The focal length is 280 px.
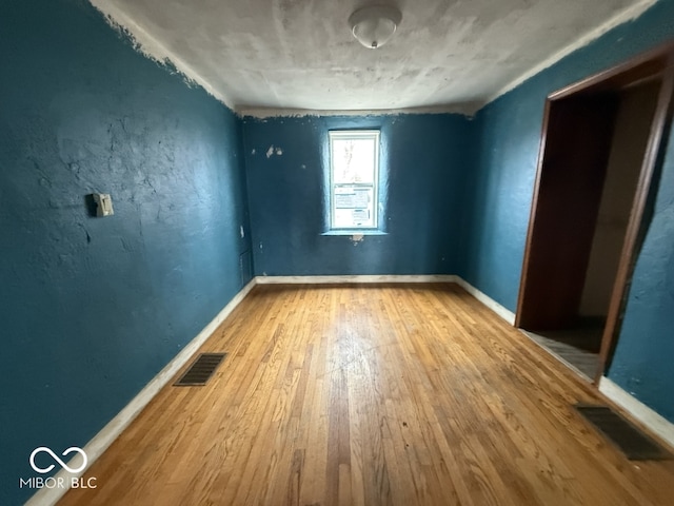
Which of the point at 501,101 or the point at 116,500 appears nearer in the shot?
the point at 116,500

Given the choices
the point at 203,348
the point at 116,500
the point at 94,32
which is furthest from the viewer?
the point at 203,348

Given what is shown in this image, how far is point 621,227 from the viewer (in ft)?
7.95

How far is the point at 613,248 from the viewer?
2.46 meters

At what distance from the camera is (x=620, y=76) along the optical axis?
1.64m

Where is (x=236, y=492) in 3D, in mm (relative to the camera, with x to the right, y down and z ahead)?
(-426, 1015, 1174)

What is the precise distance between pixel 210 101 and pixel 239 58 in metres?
0.74

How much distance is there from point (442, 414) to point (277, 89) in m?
3.01

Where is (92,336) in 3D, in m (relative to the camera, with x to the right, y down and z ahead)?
(-1.17, 0.40, 1.33)

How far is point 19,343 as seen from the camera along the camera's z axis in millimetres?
1021

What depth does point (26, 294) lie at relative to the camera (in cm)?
104

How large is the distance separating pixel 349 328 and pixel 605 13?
2692mm

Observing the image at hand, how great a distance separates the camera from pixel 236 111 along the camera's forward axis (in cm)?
335

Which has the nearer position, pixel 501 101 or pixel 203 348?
pixel 203 348

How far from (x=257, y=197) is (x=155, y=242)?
2009 mm

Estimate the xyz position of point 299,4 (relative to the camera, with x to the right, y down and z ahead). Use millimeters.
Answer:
(-194, -1284, 1435)

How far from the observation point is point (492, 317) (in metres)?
2.82

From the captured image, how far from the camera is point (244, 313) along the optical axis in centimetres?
299

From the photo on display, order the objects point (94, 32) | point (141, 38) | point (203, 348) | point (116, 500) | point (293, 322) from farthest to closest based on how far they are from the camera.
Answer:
1. point (293, 322)
2. point (203, 348)
3. point (141, 38)
4. point (94, 32)
5. point (116, 500)

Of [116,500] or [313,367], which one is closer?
[116,500]

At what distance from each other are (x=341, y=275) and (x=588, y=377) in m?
2.69

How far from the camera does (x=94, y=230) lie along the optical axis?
135cm

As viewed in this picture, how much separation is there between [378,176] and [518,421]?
2.99 meters
